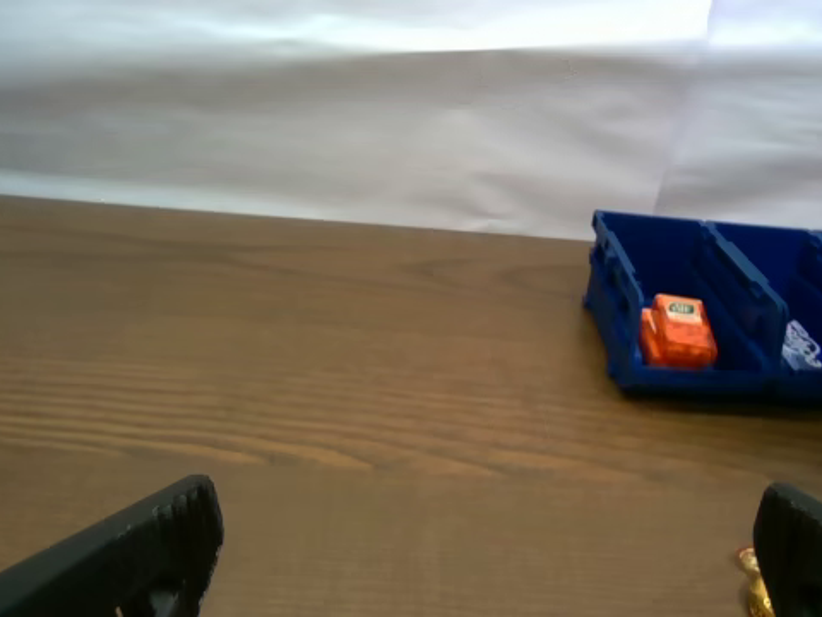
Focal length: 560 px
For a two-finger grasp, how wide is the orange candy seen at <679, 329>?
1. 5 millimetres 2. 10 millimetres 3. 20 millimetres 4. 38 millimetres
4
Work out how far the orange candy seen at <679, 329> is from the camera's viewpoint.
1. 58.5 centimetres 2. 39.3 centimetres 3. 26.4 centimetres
2
